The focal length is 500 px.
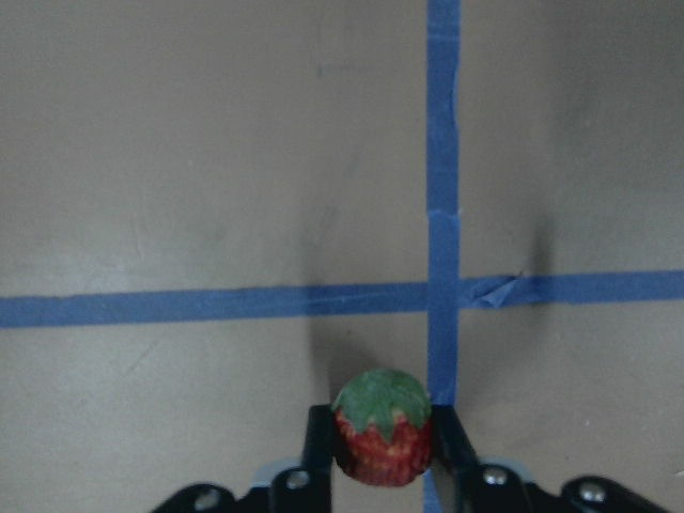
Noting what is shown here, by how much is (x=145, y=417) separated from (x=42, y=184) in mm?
78

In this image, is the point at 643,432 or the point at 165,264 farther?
the point at 643,432

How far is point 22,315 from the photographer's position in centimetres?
15.1

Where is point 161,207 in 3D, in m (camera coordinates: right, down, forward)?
(-0.054, -0.015, 0.148)

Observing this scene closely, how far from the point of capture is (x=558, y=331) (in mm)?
163

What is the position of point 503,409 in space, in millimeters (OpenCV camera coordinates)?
(54, 51, 167)

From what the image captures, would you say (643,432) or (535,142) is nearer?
(535,142)

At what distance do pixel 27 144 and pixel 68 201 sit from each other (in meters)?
0.019

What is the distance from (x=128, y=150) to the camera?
144mm

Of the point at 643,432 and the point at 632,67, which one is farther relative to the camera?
the point at 643,432

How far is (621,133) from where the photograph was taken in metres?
0.152

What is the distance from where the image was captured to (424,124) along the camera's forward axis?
0.148 meters

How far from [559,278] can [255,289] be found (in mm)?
97

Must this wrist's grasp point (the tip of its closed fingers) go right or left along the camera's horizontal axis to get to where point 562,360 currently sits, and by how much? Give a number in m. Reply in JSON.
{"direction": "right", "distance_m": 0.061}

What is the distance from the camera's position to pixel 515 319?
161 mm

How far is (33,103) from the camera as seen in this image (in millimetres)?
140

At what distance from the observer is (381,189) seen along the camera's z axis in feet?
0.494

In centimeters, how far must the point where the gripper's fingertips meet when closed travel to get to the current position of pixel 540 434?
5.6

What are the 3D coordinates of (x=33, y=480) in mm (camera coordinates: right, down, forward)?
(-101, 73, 161)

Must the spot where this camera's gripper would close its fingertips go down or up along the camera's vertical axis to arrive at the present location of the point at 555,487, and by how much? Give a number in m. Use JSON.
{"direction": "down", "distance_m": 0.023}

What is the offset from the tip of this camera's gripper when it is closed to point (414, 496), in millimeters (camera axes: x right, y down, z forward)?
(12, 24, 11)

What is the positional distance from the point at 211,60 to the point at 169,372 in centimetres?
9.5

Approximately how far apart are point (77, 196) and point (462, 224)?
11.5 centimetres

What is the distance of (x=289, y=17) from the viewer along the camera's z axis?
0.459 ft

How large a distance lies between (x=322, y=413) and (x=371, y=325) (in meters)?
0.031
